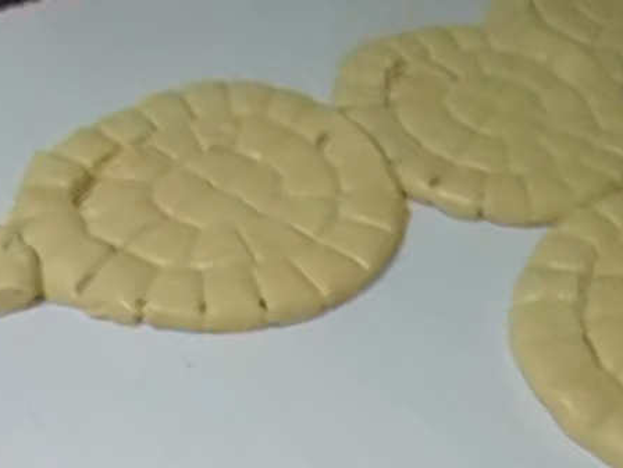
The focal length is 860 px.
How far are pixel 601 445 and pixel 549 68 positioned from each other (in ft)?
1.407

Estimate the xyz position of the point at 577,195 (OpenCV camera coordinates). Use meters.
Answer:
(0.236, -0.034, 0.753)

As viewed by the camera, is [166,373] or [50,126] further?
[50,126]

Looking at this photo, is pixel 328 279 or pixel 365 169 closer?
pixel 328 279

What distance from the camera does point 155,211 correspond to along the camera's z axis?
0.734 m

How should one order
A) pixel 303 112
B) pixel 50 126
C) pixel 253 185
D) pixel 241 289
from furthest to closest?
pixel 50 126, pixel 303 112, pixel 253 185, pixel 241 289

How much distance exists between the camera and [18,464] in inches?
30.78

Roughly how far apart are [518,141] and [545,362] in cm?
25.7

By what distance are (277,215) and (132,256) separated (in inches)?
4.93

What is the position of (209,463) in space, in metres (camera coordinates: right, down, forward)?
(-0.092, 0.207, 0.782)

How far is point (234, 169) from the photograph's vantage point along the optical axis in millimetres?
775

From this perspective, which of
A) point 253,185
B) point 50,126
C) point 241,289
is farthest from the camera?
point 50,126

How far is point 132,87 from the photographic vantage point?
4.063 ft

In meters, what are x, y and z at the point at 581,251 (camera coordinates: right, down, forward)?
(0.223, 0.014, 0.700)

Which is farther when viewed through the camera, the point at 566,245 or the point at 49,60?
the point at 49,60

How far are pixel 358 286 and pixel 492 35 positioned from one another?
372 millimetres

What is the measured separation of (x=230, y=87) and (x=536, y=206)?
33.0 cm

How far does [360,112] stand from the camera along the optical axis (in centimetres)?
83.6

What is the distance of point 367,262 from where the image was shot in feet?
2.293

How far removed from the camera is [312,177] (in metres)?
0.763

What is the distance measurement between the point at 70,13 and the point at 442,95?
49.9 cm

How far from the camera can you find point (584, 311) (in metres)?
0.646

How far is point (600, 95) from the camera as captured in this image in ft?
2.888
